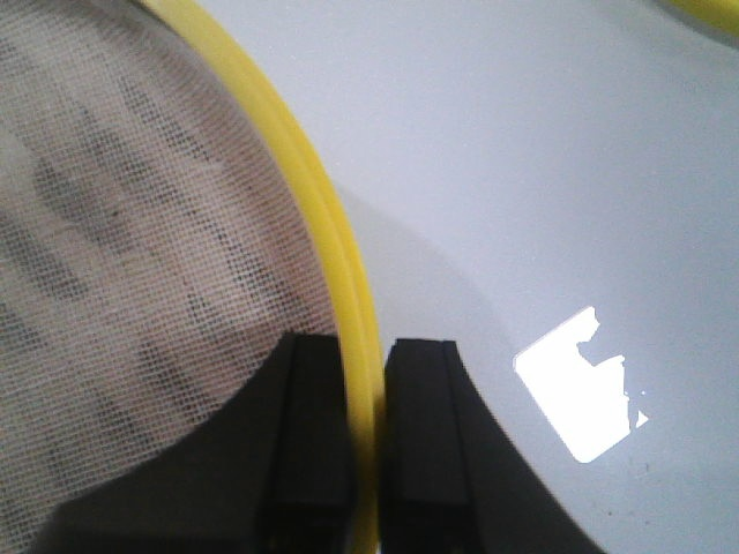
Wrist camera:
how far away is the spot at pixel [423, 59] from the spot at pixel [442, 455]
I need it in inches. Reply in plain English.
Taking depth into account, the spot at pixel [442, 455] and the spot at pixel [423, 59] are 7.4 inches apart.
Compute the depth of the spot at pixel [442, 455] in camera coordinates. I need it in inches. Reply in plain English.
The distance between the lens and the spot at pixel [442, 455] is 3.1 inches.
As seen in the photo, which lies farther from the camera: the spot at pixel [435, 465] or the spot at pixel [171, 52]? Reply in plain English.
Checking the spot at pixel [435, 465] against the spot at pixel [171, 52], the farther from the camera turns out to be the spot at pixel [171, 52].
